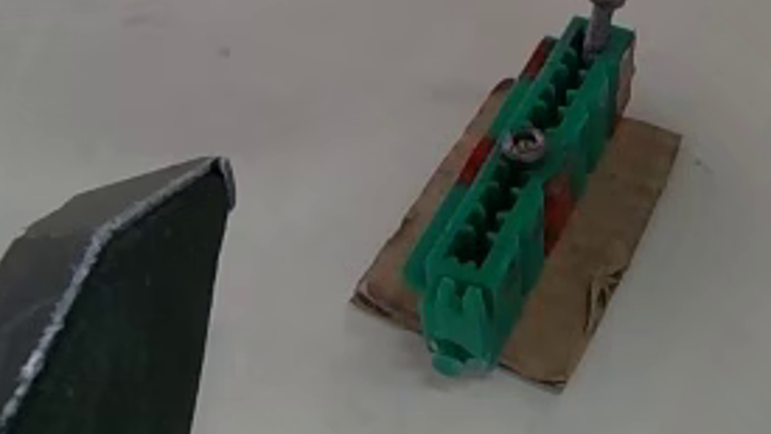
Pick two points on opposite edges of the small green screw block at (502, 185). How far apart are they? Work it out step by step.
Real size ≈ 1.5 cm
Endpoints: (463, 165), (568, 219)
Size in the image = √((568 − 463)² + (219 − 165)²) = 118 px
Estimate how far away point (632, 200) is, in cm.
14.3
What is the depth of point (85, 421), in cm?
6.8
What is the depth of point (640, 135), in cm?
15.0
